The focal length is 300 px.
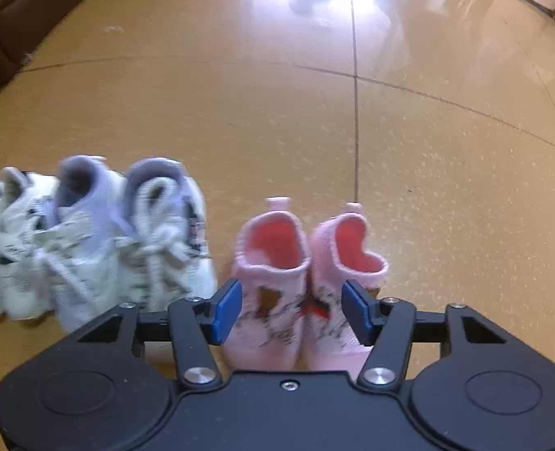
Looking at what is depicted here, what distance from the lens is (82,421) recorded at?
0.038m

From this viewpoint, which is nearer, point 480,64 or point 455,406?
point 455,406

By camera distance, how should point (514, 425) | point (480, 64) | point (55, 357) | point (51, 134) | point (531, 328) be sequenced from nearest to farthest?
point (514, 425)
point (55, 357)
point (531, 328)
point (51, 134)
point (480, 64)

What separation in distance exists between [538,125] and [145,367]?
61.6cm

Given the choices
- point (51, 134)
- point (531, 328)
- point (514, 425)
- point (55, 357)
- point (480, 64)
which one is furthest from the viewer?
point (480, 64)

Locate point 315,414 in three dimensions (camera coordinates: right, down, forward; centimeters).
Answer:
(0.7, 3.5, 4.8)

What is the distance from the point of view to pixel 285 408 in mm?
49

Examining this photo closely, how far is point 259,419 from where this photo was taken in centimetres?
4.7

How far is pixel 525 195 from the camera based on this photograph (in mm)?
312

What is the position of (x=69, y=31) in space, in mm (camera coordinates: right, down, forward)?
(-441, -395, 416)

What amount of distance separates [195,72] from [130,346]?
1.244ft

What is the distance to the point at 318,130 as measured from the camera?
1.071ft

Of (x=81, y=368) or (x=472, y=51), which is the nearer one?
(x=81, y=368)

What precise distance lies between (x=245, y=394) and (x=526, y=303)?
1.218 feet

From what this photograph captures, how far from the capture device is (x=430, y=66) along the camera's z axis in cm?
38.4

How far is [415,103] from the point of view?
351 millimetres

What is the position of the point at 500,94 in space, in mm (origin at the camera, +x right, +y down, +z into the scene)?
(382, -227, 379)

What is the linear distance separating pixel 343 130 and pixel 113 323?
12.18 inches

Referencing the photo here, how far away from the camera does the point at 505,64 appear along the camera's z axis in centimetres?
41.7

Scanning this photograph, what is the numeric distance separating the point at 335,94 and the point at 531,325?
380mm

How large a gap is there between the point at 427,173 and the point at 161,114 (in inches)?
12.74

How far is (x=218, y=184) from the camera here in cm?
29.9

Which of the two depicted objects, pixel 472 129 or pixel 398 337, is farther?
pixel 472 129
